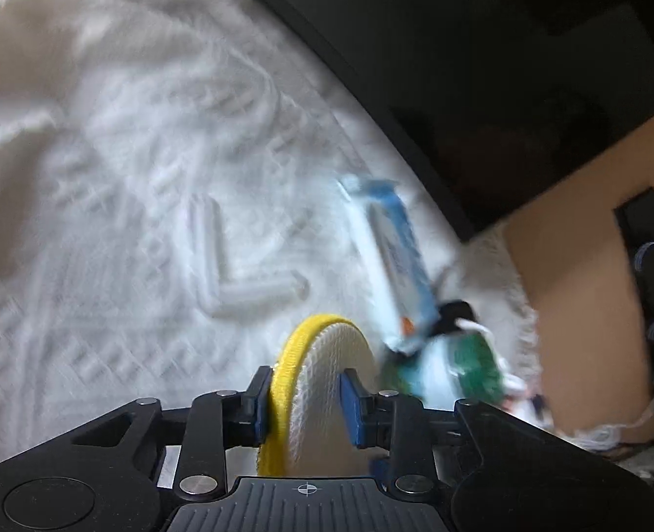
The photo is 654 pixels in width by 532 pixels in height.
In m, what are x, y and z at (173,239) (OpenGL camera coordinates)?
(-0.080, 0.015, -0.179)

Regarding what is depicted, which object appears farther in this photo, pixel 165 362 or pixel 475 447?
pixel 165 362

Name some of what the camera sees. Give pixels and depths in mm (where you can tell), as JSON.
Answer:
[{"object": "white cloth", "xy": [84, 260], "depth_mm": 136}, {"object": "sponge", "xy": [328, 382]}]

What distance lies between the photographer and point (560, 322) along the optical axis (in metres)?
0.503

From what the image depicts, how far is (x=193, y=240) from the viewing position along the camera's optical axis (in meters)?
0.185

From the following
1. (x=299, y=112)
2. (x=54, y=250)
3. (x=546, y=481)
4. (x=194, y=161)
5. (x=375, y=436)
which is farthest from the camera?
(x=299, y=112)

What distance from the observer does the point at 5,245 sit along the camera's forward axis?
0.105m

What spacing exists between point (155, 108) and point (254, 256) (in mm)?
103

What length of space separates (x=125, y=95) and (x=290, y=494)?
20.6 centimetres

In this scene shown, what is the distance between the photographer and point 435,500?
0.058 m

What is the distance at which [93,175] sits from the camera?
15.5 centimetres

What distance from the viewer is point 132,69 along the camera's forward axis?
166mm

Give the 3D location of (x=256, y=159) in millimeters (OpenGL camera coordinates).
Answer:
(-41, 64, -211)

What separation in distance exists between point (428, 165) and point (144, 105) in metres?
0.257

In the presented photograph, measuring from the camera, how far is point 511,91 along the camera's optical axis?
0.287m

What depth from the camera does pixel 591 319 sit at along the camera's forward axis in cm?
48.3

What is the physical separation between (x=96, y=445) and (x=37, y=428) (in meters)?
0.052
